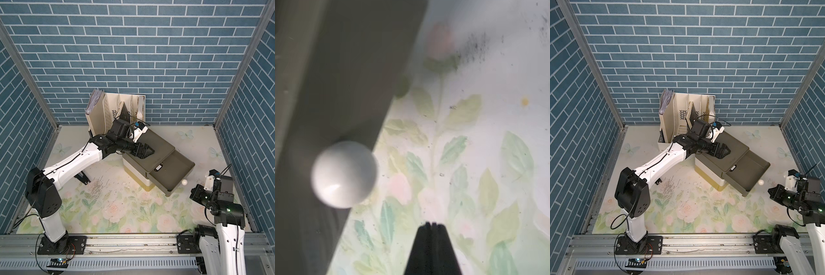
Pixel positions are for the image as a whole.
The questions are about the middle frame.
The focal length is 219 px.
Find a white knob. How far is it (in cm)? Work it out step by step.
Location: (344, 173)
Edges: (310, 175), (377, 175)
Span in the image = 377 - 310 = 67 px
Physical span ~ 2.9 cm
Depth = focal length * physical span / span in the image = 219 * 2.9 / 67 = 9.5 cm
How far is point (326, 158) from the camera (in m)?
0.096
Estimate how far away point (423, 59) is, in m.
0.290
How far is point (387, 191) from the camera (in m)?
0.306
